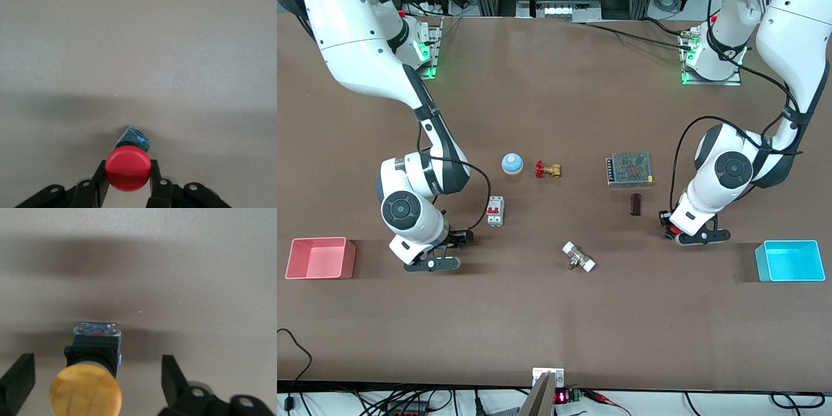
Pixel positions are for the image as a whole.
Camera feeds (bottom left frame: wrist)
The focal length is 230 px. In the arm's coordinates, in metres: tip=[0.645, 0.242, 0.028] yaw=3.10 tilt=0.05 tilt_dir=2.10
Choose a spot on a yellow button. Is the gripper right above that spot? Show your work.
Yellow button: pixel (86, 392)
Spot straight below the gripper: (100, 361)
Offset right in the image ≈ -0.006 m
Offset up in the image ≈ 0.009 m, after correcting for the viewing angle (in raw pixels, the point is below the landing spot)
Image right, in the arm's axes = (cos(yaw), sin(yaw)) = (cos(3.10), sin(3.10)) = (-0.999, 0.042)
Image up, in the arm's axes = (-sin(yaw), cos(yaw)) = (-0.042, -0.999)
Move = offset right × image right + offset up × image up = -0.006 × (-0.999, 0.042) + 0.009 × (-0.042, -0.999) = (0.006, -0.009) m
Goal = tip + move = (0.645, 0.242) + (0.006, -0.009) = (0.651, 0.233) m
Distance to move = √(0.006² + (-0.009)²) = 0.011 m
Lined up (within 0.02 m)? 0.011 < 0.02, so yes
